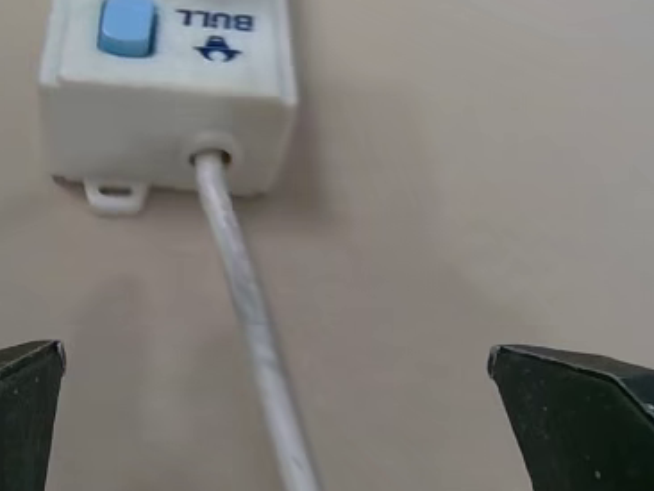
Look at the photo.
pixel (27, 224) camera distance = 162 millimeters
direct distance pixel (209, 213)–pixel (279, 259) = 21 millimeters
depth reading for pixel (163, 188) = 177 millimeters
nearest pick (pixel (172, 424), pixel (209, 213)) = pixel (172, 424)
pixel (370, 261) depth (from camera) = 177 millimeters
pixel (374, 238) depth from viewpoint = 182 millimeters
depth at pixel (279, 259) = 170 millimeters
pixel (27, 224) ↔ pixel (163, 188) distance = 35 millimeters
